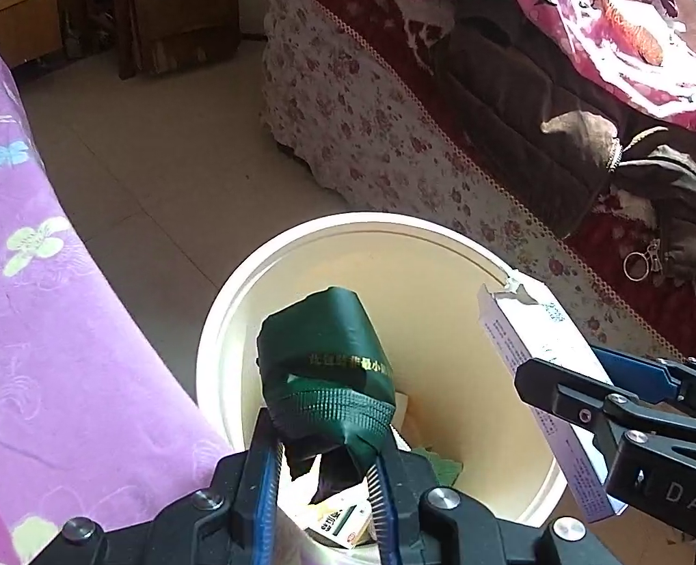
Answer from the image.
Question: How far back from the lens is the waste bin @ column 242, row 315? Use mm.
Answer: 274 mm.

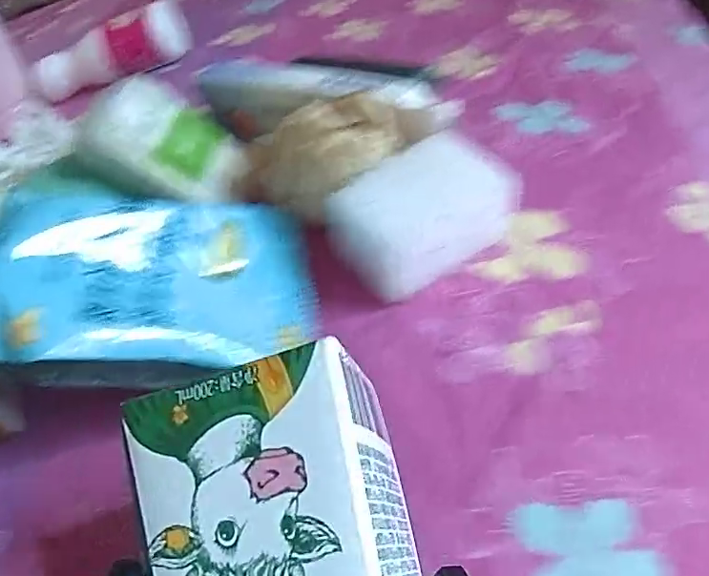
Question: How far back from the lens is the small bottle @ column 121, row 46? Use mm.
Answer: 364 mm.

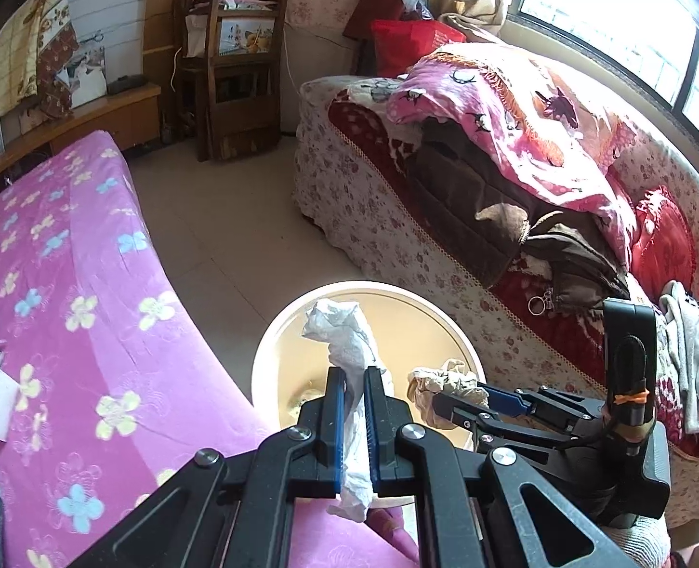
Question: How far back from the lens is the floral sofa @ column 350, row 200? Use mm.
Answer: 750 mm.

